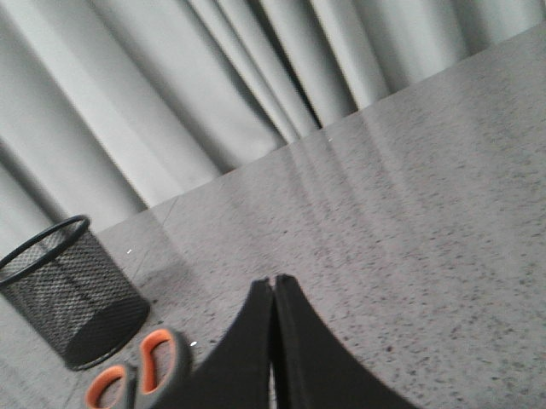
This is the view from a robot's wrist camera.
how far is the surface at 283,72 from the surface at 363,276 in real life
39.1 centimetres

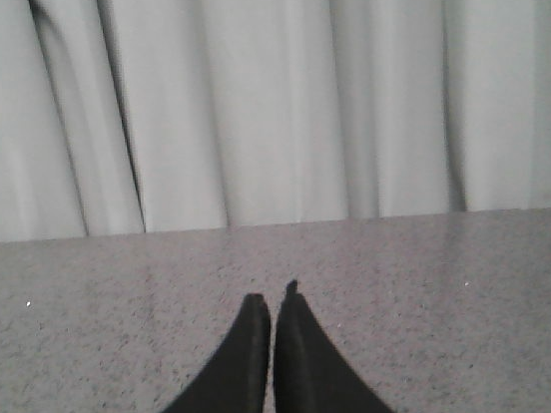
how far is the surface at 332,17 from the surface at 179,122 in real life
22.5 centimetres

